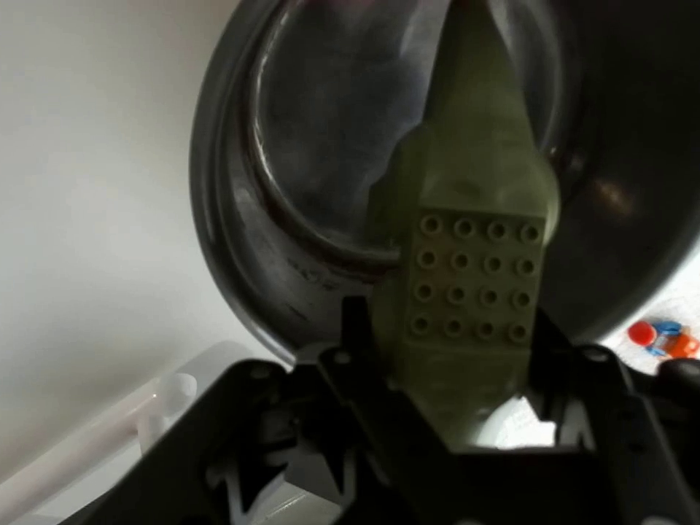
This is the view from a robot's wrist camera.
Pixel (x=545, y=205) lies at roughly 5.2 in from the camera.
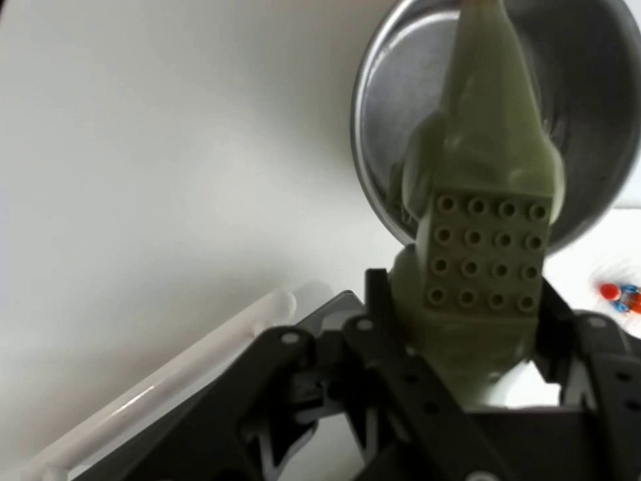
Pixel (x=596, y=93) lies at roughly 10.2 in from the camera.
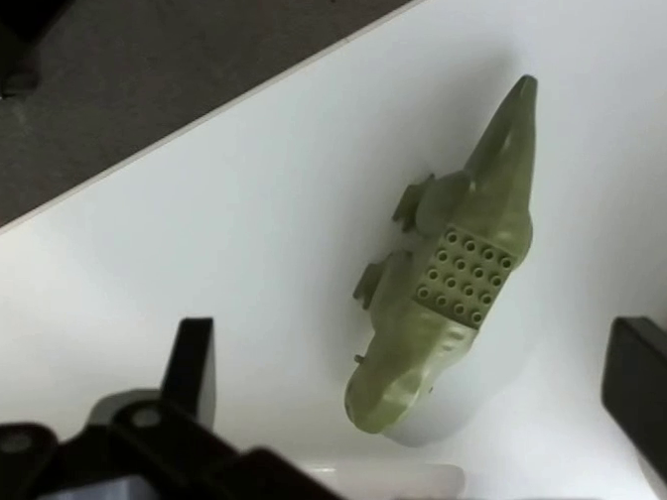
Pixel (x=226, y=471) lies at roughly 3.7 in from the camera.
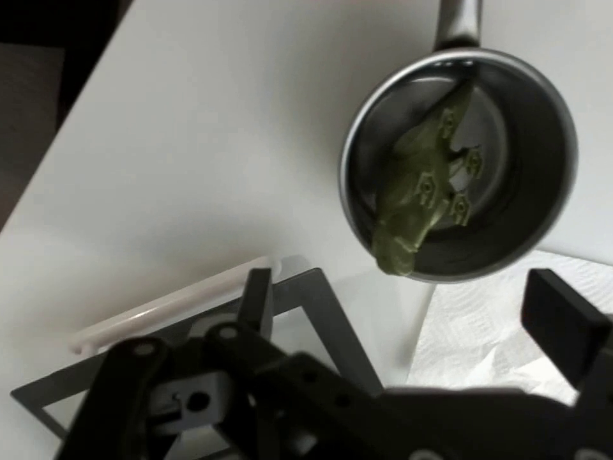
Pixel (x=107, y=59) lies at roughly 14.2 in from the camera.
